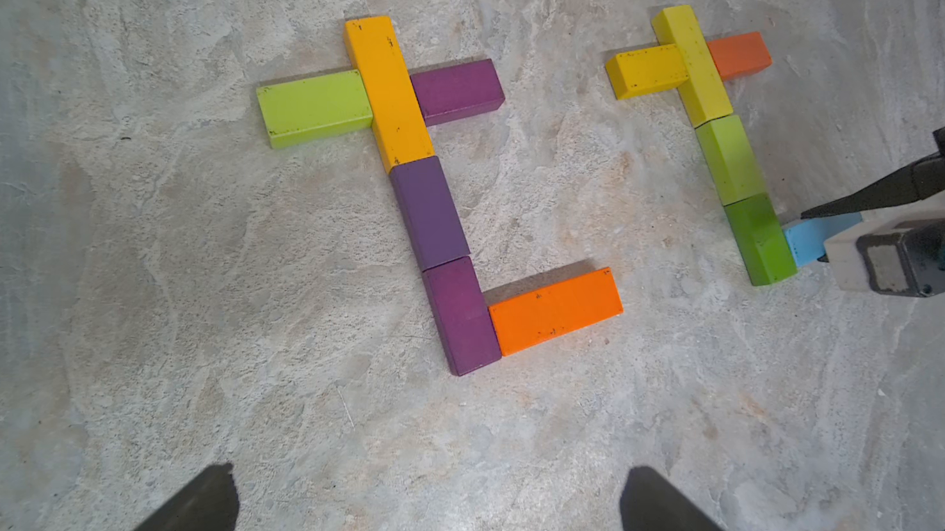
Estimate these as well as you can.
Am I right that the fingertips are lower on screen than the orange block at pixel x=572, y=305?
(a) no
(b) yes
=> b
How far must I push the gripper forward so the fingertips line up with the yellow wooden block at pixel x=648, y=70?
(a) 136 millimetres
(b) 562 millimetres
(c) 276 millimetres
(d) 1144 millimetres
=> c
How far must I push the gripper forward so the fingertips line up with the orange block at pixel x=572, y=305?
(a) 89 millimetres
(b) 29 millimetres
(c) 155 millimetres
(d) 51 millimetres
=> c
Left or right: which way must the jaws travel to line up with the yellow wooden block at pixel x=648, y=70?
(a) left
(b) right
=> b
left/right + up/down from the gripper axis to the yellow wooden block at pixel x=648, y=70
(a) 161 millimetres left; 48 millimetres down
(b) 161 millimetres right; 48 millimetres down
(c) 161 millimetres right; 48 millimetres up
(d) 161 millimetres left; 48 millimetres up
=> c
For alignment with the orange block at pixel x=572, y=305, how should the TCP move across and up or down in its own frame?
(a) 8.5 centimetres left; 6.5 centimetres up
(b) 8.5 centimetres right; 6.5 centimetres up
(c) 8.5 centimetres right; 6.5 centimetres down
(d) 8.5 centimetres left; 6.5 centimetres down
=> c
